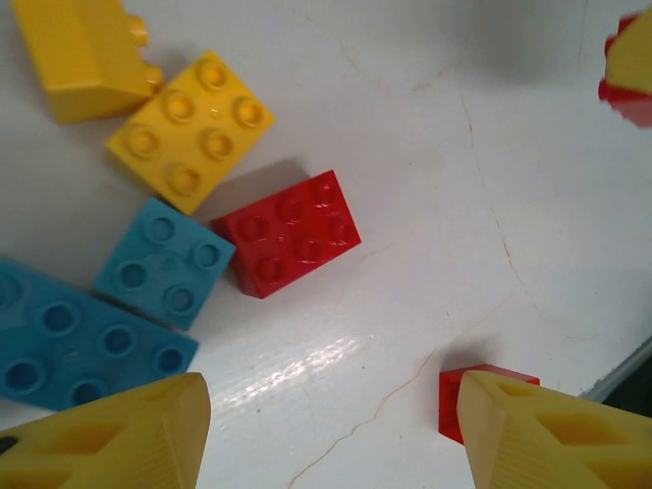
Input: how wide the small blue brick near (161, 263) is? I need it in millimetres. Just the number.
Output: 31
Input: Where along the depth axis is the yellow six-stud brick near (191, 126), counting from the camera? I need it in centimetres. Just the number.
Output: 12.8
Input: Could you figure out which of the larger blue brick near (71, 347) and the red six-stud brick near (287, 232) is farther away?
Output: red six-stud brick
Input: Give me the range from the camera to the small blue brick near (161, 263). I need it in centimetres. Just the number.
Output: 12.3
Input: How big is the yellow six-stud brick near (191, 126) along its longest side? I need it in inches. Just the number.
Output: 1.9
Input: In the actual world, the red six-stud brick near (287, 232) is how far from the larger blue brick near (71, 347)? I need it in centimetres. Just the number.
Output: 7.4
